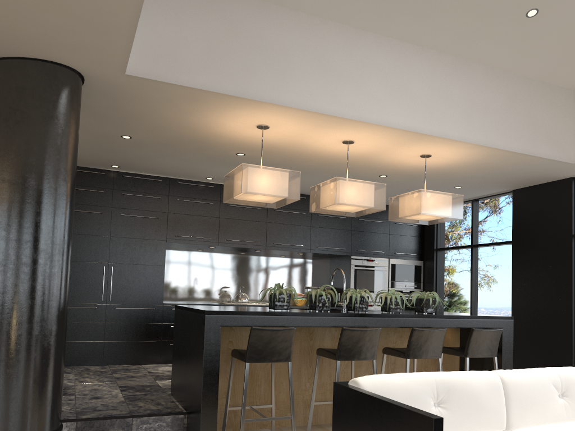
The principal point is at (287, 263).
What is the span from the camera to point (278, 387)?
450 cm

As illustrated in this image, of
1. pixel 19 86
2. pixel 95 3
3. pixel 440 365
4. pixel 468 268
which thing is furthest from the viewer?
pixel 468 268

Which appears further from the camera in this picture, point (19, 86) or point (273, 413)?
point (273, 413)

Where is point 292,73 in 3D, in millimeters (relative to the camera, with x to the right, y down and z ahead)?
(39, -1554, 4068)

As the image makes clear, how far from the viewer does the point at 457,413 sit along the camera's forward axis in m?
2.71

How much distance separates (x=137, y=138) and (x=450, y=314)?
11.7 ft

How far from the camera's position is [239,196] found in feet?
14.7

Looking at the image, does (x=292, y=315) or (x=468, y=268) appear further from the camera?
(x=468, y=268)

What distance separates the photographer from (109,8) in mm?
2707

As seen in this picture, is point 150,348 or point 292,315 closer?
point 292,315

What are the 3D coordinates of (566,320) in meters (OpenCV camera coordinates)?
(3.33, 0.69, 5.92)

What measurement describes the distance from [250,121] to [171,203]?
264cm

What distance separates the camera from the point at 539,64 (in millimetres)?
4985

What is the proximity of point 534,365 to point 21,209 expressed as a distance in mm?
5972

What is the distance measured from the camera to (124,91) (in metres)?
3.84

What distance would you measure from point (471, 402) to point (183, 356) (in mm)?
2446

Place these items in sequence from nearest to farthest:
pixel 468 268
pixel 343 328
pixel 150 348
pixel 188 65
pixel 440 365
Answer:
pixel 188 65 → pixel 343 328 → pixel 440 365 → pixel 150 348 → pixel 468 268

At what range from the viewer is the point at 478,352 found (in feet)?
15.2

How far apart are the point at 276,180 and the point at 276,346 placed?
1.44 metres

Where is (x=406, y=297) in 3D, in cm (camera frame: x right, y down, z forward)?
(196, 57, 815)

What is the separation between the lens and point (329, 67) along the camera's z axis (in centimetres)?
421

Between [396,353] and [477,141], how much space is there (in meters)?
2.22

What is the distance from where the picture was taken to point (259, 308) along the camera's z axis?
175 inches
